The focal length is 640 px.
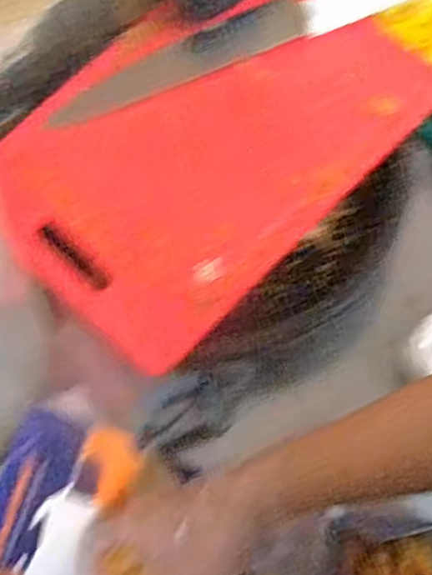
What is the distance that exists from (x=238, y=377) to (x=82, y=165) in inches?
8.20

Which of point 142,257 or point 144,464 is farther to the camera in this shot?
point 142,257

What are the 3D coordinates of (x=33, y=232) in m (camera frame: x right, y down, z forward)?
(-0.137, -0.039, 0.497)

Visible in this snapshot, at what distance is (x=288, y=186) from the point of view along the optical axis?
1.650 ft

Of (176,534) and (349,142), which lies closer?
(176,534)

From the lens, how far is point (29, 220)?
499 millimetres

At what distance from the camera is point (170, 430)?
47.9 cm

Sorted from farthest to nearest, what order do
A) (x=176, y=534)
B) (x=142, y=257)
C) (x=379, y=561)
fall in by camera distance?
(x=142, y=257)
(x=379, y=561)
(x=176, y=534)

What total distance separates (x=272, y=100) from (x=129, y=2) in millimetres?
163

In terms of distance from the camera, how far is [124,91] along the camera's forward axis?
556mm

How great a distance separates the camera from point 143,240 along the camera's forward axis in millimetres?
503

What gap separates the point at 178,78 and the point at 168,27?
7.0cm

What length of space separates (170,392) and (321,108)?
0.254 meters

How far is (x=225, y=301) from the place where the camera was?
0.485 metres

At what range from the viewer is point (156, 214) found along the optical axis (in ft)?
1.674

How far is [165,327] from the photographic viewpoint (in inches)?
18.82

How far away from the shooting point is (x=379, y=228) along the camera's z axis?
52.1 cm

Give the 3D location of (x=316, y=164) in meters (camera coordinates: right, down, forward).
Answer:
(0.078, -0.094, 0.503)

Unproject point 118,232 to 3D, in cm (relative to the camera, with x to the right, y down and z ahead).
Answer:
(-7.4, -4.1, 50.4)

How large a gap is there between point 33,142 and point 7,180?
0.131 ft

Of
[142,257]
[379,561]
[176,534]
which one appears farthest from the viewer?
[142,257]

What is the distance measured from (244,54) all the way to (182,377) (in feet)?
0.897
